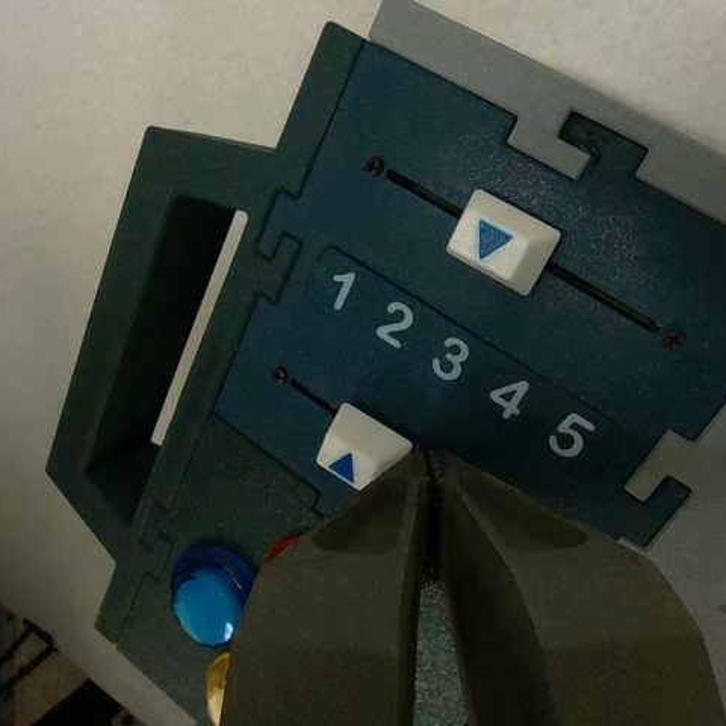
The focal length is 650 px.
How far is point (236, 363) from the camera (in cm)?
16.7
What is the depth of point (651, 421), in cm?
12.9
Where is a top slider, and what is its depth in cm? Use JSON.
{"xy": [499, 244], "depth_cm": 11.7}
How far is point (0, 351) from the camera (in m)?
0.34
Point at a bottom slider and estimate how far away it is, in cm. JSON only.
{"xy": [365, 448], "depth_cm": 14.4}
